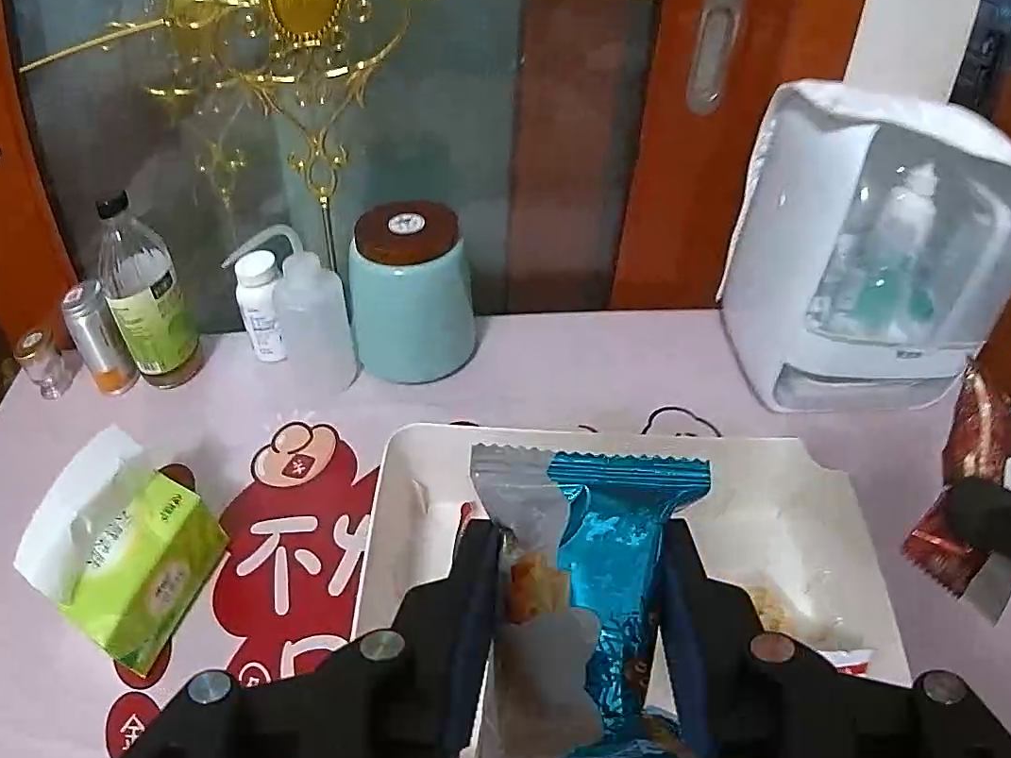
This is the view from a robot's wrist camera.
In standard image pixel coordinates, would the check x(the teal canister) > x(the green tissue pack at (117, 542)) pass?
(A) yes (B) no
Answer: (A)
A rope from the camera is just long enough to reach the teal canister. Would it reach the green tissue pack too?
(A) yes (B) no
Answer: (A)
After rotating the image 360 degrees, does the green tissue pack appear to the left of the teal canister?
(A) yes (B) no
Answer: (A)
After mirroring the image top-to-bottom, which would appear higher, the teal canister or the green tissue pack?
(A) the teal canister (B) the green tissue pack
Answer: (B)
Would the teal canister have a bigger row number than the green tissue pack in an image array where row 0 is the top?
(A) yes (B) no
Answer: (B)
